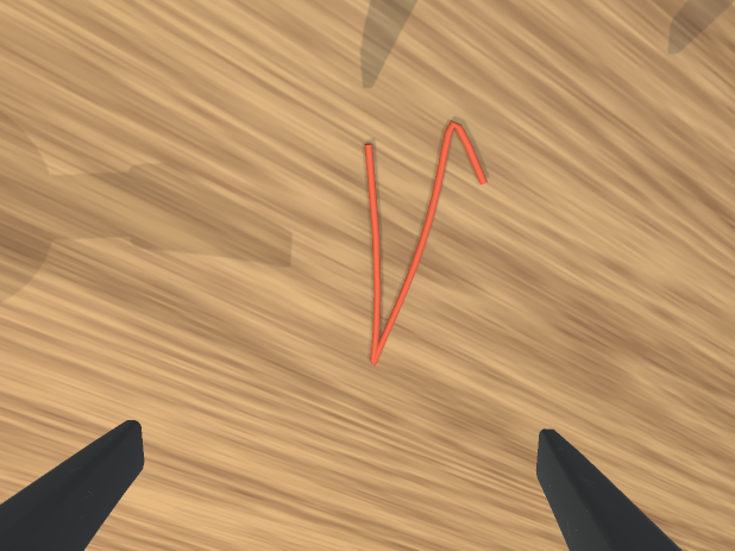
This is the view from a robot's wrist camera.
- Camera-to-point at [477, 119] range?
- about 223 millimeters
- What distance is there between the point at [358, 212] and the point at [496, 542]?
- about 217 millimeters
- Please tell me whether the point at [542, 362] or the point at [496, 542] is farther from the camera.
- the point at [496, 542]
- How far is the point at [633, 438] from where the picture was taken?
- about 302 millimeters
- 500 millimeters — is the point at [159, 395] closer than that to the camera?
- yes
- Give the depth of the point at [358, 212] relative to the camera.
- about 232 millimeters
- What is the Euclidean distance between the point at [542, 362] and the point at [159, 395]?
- about 185 millimeters
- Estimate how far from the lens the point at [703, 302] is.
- about 273 millimeters
